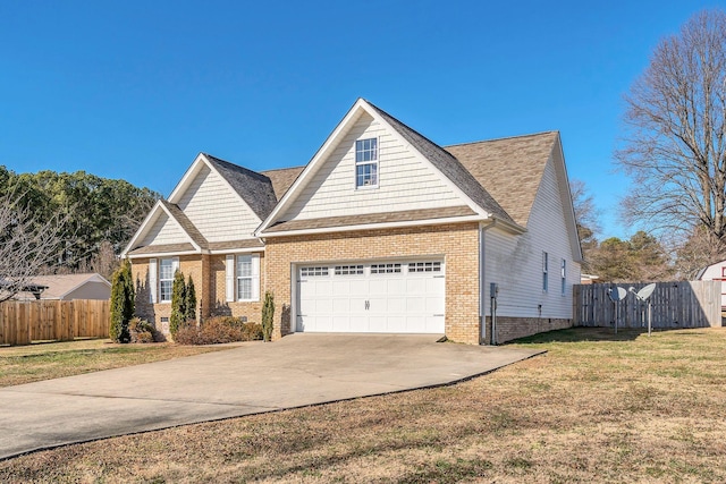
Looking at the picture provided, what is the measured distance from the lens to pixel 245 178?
2580 cm

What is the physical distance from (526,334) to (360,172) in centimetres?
774

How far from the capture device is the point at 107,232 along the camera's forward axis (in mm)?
53594

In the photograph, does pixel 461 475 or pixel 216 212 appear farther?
pixel 216 212

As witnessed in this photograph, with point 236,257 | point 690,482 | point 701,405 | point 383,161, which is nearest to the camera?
point 690,482

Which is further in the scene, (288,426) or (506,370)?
(506,370)

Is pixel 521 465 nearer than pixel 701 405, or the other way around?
pixel 521 465

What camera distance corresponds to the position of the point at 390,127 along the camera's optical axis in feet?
61.4

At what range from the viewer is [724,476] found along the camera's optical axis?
17.6 feet

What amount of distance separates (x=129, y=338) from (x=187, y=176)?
6791 mm

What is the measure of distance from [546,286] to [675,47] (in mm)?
18969

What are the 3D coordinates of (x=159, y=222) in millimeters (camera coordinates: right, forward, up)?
(-8309, 25219, 787)

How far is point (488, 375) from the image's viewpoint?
456 inches

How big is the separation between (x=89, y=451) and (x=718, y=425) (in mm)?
7083

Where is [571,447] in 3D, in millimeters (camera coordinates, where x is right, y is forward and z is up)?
(2124, 6305, -2095)

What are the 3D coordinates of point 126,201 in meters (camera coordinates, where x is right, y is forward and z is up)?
(-21.06, 55.03, 3.64)

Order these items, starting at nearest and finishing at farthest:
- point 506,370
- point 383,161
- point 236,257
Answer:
point 506,370 → point 383,161 → point 236,257

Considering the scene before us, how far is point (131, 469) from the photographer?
19.5ft

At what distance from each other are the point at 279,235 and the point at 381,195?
11.6 feet

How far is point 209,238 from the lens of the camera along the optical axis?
24.5 m

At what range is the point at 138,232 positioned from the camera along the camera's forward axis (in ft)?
82.8

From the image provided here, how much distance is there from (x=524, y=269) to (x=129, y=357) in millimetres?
12496

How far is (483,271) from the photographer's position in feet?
55.4
